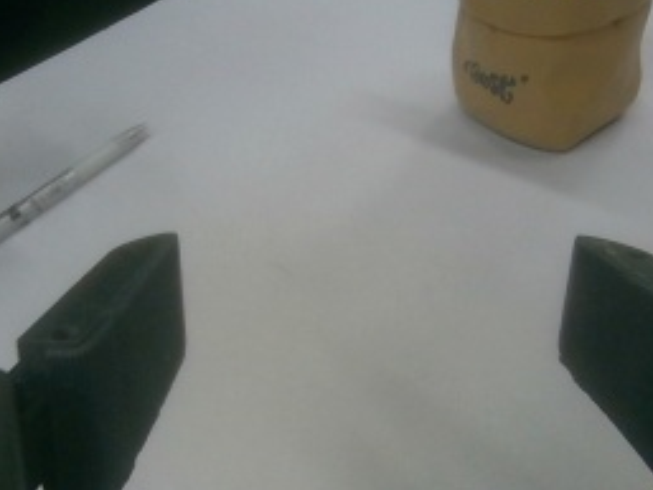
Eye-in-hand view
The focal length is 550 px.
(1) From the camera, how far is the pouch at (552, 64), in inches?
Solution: 8.7
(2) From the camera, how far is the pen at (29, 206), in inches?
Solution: 12.1
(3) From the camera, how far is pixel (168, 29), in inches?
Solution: 17.9
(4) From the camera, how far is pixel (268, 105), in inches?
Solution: 13.3
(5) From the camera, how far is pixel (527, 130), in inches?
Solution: 9.8
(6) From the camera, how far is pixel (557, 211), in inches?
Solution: 9.0
